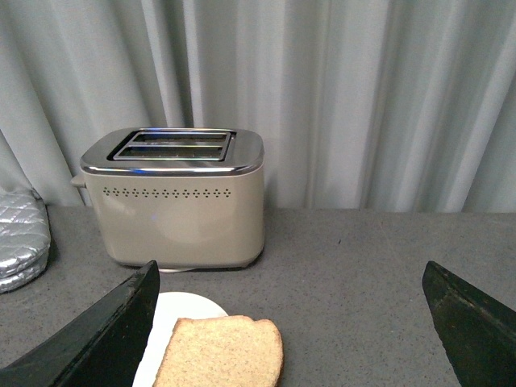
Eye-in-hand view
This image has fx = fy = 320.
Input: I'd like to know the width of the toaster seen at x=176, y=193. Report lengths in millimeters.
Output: 234
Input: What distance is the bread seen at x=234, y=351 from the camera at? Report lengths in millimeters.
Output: 351
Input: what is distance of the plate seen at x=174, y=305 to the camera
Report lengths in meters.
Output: 0.433
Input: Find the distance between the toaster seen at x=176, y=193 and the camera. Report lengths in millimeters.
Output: 418
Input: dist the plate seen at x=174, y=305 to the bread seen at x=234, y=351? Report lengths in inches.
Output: 4.8
